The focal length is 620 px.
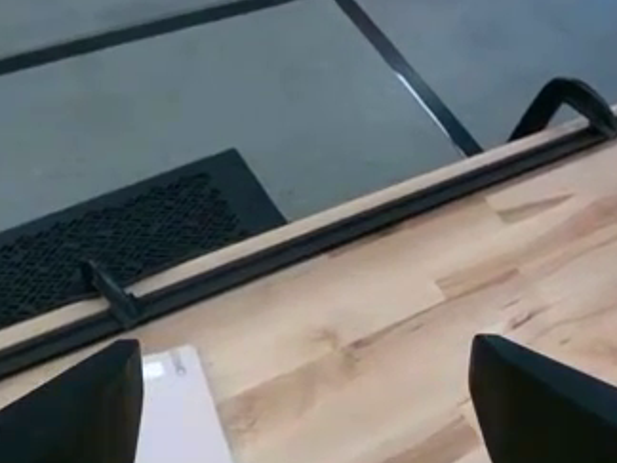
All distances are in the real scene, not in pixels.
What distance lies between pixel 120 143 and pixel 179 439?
144.2 cm

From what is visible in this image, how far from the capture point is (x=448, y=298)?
0.63m

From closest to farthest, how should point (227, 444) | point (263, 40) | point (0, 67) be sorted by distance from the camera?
point (227, 444) → point (0, 67) → point (263, 40)

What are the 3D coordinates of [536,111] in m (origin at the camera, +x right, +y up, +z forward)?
(0.289, 0.153, 0.829)

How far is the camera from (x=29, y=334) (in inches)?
20.12

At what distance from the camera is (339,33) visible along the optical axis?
2252 millimetres

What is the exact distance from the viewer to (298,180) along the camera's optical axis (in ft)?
5.98

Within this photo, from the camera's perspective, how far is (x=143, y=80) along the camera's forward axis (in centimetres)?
195.6

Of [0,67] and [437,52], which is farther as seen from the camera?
[437,52]

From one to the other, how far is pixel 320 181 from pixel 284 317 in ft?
4.18

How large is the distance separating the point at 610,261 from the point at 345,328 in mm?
311

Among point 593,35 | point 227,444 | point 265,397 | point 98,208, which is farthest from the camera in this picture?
point 593,35

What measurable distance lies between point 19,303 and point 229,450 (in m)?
0.48

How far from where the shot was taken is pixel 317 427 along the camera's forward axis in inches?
20.72

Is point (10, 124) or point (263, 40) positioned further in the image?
point (263, 40)

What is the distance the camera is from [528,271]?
66.3 centimetres

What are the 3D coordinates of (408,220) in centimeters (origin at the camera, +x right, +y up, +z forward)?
(10.4, 1.1, 67.3)

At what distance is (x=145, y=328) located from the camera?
0.55m

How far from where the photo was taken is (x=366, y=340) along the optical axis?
0.58m

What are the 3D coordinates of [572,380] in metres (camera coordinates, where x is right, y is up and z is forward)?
(0.036, -0.021, 0.088)

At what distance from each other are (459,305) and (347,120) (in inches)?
56.76

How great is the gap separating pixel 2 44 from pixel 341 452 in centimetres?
193.6

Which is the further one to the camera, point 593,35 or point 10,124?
point 593,35
